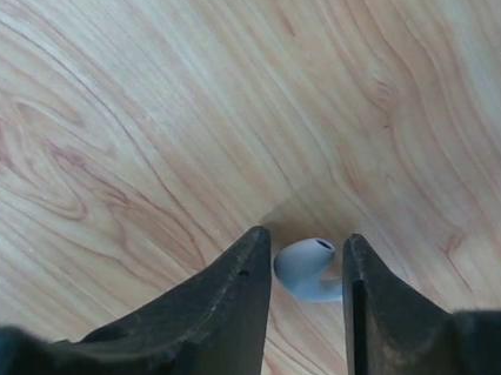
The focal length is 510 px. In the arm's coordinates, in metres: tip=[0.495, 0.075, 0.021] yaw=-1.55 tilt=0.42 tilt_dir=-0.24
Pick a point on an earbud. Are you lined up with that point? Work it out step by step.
Earbud: pixel (304, 259)
Going straight down, the gripper lands at: (305, 240)
Gap right in the image ≈ -0.001 m
Gap up in the image ≈ -0.004 m
Image right, in the arm's axes = (cos(yaw), sin(yaw)) = (cos(-1.55), sin(-1.55)) = (0.021, -1.000)
Image up, in the arm's axes = (-sin(yaw), cos(yaw)) = (1.000, 0.021)
Move = gap right × image right + gap up × image up = -0.001 × (0.021, -1.000) + (-0.004) × (1.000, 0.021) = (-0.004, 0.001) m
Goal = tip + move = (0.495, 0.075) + (-0.004, 0.001) = (0.491, 0.076) m
Length of the move = √((-0.004)² + 0.001²) = 0.004 m
Lined up (within 0.02 m)? 0.004 < 0.02, so yes
